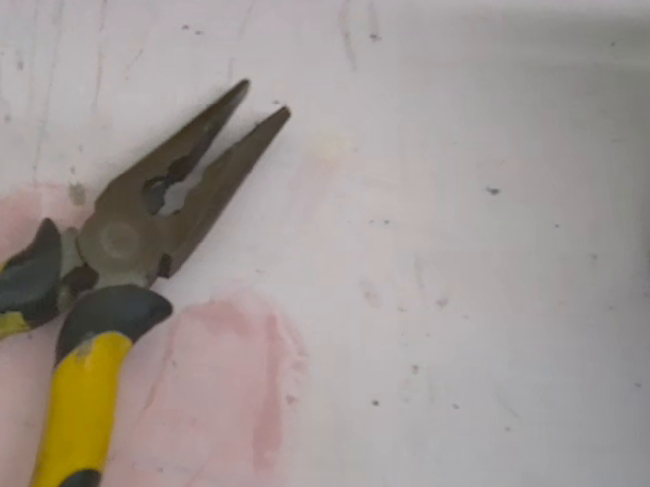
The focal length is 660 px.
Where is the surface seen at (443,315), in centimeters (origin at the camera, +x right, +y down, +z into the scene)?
(2.5, 1.7, 16.5)

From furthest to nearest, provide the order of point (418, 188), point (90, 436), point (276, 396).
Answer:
1. point (418, 188)
2. point (276, 396)
3. point (90, 436)

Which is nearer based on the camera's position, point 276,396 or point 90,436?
point 90,436

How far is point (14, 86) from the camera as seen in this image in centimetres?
17.0

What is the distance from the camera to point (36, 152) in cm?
16.0

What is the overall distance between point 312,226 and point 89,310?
0.06 m

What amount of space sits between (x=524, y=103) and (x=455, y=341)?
79mm

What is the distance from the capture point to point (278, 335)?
0.15 m

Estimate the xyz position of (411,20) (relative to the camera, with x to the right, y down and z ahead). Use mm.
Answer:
(22, -62, 221)

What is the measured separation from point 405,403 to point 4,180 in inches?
4.18

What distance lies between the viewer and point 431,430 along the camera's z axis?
147 millimetres

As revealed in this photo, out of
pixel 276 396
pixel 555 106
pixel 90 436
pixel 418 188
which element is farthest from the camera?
pixel 555 106

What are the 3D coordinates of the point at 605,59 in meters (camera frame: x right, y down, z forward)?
(0.077, -0.049, 0.228)

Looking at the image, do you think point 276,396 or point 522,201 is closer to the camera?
point 276,396

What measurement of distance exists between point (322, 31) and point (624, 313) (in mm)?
108

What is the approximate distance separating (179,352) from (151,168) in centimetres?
4.2

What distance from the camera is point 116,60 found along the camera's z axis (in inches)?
7.23

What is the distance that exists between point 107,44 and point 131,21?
1.2cm

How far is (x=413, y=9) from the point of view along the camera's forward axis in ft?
0.73

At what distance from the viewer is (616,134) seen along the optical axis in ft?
0.69

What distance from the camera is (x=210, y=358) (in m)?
0.14

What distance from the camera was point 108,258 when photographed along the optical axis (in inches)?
5.28

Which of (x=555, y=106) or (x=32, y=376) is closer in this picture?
(x=32, y=376)
